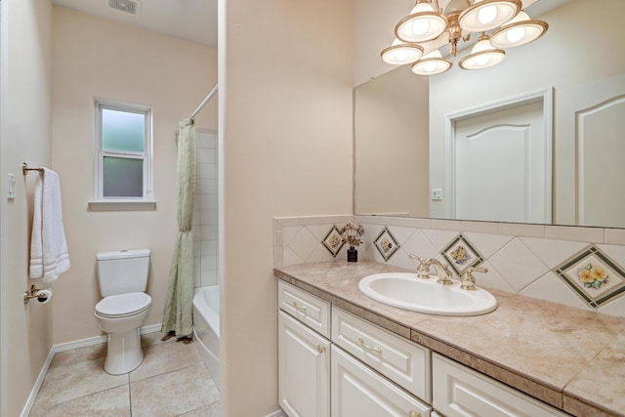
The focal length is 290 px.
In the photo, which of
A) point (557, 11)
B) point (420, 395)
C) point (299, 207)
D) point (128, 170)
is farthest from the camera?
point (128, 170)

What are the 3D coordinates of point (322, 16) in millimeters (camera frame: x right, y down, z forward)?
(63, -1184, 1771)

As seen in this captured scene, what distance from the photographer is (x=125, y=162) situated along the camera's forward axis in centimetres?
269

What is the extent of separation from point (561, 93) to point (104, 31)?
3249 millimetres

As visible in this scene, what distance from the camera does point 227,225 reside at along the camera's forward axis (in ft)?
4.84

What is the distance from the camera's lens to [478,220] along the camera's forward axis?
4.12ft

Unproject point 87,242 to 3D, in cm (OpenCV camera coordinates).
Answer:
(-189, 29, 242)

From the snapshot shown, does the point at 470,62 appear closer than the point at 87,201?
Yes

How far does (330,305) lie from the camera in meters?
1.20

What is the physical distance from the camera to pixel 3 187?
1281 mm

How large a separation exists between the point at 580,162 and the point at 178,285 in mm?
2767

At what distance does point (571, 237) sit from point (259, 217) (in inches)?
51.7

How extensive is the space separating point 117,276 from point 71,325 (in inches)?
21.1

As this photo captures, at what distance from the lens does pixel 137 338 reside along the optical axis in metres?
2.22

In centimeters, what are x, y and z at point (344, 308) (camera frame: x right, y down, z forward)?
(12, 38, 110)

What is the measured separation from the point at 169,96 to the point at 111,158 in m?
0.78

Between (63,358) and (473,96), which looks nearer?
(473,96)

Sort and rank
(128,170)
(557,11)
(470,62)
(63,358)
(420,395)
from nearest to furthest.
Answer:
(420,395), (557,11), (470,62), (63,358), (128,170)

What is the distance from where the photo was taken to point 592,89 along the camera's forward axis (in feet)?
3.19

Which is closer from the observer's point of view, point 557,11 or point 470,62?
point 557,11

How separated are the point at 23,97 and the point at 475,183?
2.46m

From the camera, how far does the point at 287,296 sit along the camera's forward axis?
151 cm

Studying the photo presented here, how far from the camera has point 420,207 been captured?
1.51 meters
